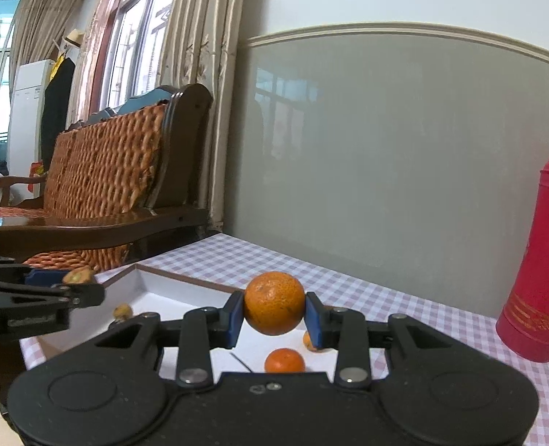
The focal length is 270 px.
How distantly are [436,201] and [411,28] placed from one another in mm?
378

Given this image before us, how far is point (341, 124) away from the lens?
553mm

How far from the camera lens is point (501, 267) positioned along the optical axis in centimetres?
39.0

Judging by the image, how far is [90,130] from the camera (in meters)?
0.970

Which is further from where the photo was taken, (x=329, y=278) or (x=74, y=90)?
(x=74, y=90)

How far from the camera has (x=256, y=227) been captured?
2.387ft

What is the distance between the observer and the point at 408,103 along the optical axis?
0.461m

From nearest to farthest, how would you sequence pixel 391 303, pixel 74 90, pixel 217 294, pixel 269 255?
pixel 217 294
pixel 391 303
pixel 269 255
pixel 74 90

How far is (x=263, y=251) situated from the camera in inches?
24.78

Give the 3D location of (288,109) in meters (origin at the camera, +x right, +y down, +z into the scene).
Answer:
(0.033, -0.275, 0.621)

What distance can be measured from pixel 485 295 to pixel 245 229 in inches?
24.44

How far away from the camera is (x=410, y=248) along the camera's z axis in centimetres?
50.3

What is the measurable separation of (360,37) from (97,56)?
1896 millimetres

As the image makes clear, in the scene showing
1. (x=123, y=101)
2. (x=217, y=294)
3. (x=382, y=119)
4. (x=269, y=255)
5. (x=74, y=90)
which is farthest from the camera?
(x=74, y=90)

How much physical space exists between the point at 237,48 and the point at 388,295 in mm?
750

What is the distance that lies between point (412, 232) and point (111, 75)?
82.80 inches

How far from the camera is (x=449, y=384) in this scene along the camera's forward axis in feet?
0.147

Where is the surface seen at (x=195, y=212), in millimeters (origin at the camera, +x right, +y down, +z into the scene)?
(-202, -27, 675)

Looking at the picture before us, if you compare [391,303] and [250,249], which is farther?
[250,249]

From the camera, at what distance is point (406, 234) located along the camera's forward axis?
50.7 centimetres

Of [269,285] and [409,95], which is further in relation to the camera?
[409,95]

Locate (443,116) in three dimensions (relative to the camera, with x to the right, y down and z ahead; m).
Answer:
(0.326, -0.210, 0.425)

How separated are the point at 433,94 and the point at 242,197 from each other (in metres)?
0.541
